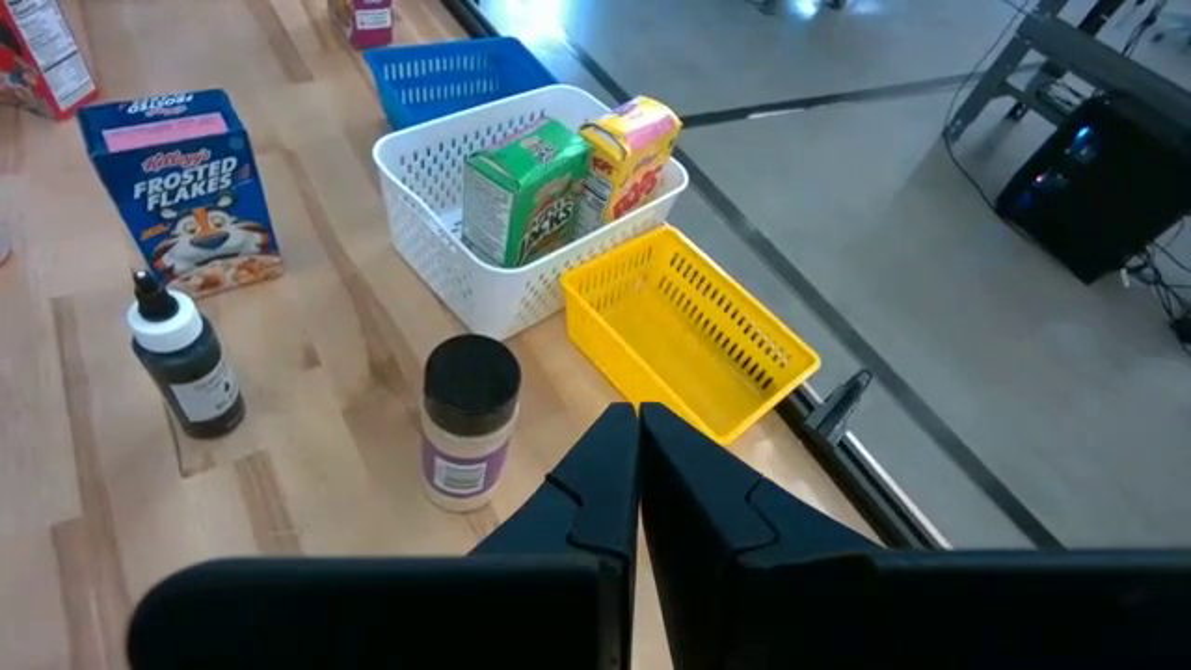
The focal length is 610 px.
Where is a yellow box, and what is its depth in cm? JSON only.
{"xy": [629, 136], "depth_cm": 38.4}
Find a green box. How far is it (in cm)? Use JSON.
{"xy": [523, 179], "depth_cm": 34.3}
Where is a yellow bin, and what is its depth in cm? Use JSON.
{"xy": [672, 328], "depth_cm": 46.5}
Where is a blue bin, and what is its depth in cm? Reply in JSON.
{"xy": [440, 77], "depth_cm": 56.7}
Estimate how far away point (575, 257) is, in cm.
39.8
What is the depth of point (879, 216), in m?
2.09
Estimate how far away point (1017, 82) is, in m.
2.49
